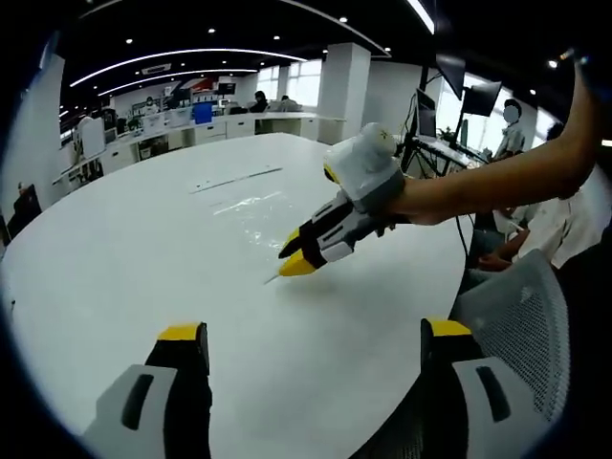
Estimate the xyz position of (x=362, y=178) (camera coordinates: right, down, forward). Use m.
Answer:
(0.050, -0.050, 0.188)

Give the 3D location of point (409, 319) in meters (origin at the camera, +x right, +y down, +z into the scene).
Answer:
(0.133, 0.121, 0.231)

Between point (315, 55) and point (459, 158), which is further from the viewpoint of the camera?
point (315, 55)

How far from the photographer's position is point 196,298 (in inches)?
8.85

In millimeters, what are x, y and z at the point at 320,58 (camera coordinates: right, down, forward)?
(265, -4762, 4124)

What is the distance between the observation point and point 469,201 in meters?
0.173

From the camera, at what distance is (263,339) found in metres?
0.198

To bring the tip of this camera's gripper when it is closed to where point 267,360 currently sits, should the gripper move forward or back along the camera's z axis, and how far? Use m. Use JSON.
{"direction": "forward", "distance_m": 0.054}

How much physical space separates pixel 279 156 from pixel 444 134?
3299 mm

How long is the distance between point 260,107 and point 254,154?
11.875 ft

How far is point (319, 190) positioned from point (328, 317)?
0.359 metres

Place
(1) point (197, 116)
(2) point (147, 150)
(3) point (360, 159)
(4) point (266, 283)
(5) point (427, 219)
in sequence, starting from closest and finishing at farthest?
(3) point (360, 159) < (5) point (427, 219) < (4) point (266, 283) < (1) point (197, 116) < (2) point (147, 150)

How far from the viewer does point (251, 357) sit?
0.178m

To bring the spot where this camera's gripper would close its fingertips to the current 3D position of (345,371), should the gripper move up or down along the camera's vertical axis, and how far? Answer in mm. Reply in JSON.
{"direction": "down", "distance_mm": 100}

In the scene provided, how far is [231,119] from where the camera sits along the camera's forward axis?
2201mm

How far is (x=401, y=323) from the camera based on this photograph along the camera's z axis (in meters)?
0.226

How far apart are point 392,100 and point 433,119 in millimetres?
4192

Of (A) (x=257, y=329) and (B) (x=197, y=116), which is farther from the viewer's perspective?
(B) (x=197, y=116)

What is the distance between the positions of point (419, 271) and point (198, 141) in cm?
245.8

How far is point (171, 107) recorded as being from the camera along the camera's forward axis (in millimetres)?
3975

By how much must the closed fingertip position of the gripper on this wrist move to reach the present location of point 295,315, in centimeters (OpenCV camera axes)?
(-1.7, 5.2, 10.6)

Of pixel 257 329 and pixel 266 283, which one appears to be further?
pixel 266 283

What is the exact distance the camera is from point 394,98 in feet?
12.637

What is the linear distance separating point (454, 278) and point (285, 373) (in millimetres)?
324

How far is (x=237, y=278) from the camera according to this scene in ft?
0.867

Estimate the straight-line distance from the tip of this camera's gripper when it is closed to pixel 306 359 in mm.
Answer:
107

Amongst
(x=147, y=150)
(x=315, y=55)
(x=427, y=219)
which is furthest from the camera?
(x=315, y=55)
